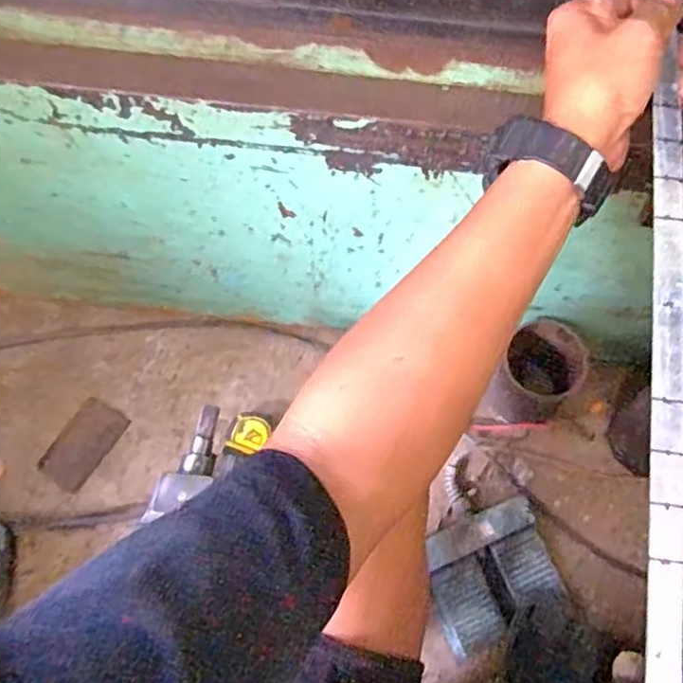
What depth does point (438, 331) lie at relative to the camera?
34.1cm

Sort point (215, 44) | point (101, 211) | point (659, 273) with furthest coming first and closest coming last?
point (101, 211)
point (215, 44)
point (659, 273)

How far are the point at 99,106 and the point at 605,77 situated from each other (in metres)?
0.398

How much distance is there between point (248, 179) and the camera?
60.6 cm

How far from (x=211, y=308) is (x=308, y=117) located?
50.3 centimetres

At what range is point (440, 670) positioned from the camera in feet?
2.654

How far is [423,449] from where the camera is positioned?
353 mm

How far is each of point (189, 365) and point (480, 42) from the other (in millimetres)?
661

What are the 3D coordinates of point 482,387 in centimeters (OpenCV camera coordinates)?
(8.3, 2.7, 36.7)

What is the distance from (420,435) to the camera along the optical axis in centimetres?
34.5

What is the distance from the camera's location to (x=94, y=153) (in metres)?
0.603

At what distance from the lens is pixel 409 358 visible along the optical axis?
33.7 centimetres

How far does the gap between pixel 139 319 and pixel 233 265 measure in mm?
297

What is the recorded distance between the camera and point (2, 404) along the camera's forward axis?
100.4 cm

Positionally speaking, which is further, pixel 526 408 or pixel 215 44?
pixel 526 408

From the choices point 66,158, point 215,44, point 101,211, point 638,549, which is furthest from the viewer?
point 638,549

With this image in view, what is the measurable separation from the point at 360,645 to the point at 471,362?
0.637ft

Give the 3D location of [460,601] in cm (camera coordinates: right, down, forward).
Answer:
(15.5, 33.1, 82.2)

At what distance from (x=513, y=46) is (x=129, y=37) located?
0.982ft

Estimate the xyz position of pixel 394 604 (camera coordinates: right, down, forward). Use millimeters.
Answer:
(37, 173, 427)

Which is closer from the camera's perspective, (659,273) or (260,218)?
(659,273)

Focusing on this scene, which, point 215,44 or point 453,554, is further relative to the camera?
point 453,554

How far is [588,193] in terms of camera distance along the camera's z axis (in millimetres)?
366
